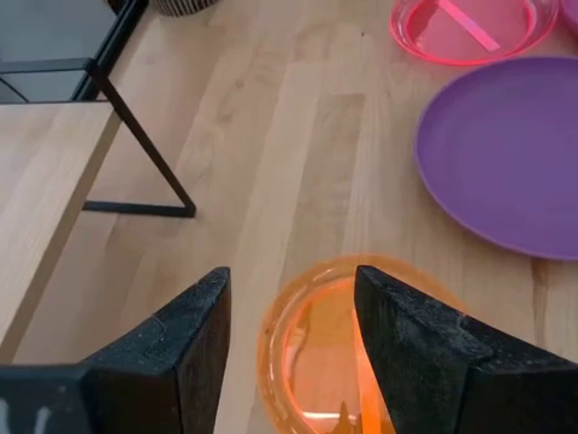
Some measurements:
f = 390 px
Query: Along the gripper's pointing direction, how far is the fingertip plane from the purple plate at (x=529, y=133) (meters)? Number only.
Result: 0.246
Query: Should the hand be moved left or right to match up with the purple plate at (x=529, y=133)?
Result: right
